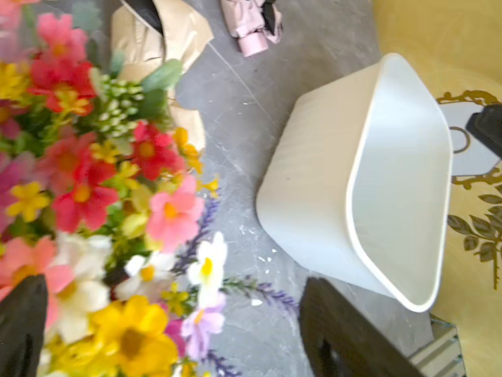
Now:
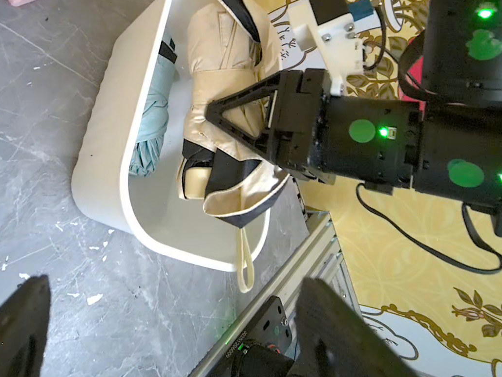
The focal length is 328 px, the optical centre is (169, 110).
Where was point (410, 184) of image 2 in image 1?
moved
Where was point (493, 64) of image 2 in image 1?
moved
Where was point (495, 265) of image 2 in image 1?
out of view
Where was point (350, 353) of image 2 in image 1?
on the gripper
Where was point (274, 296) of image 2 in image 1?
out of view
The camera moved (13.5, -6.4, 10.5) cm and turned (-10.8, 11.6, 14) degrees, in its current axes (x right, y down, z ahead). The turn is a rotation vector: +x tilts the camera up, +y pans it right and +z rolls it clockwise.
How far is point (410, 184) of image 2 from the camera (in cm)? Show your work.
Same point in image 1: it moved, so can't triangulate
Depth by eye ≈ 20.6 cm
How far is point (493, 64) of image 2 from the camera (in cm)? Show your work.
Same point in image 1: it moved, so can't triangulate
Depth by eye ≈ 16.8 cm
